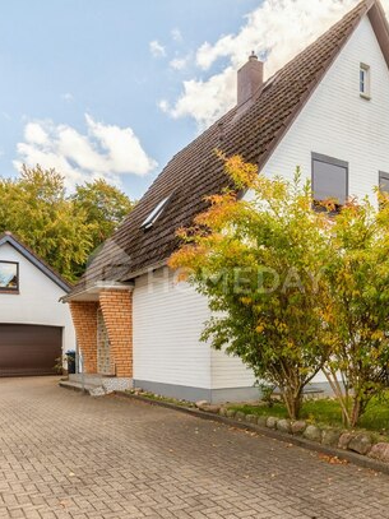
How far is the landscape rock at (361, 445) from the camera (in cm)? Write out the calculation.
Edge pixels: (348, 444), (371, 444)
Physical size ~ 31.0 cm
Size in the image = 371 - 348 = 23 px
Focal length ~ 430 px
Depth = focal length * physical size / size in the image = 430 * 31.0 / 23 = 579.6 cm
